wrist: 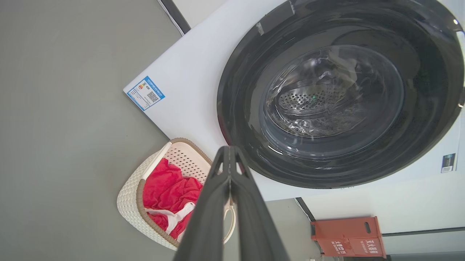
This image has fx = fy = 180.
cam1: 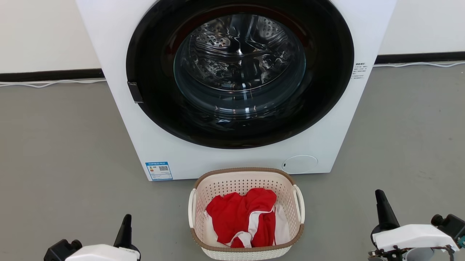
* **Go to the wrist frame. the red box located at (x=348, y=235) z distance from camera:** 134.9 cm
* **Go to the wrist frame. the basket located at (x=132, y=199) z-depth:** 36.7 cm
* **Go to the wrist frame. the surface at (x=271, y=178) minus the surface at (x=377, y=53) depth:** 23.9 cm
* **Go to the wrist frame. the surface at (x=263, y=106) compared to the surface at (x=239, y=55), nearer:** the surface at (x=239, y=55)
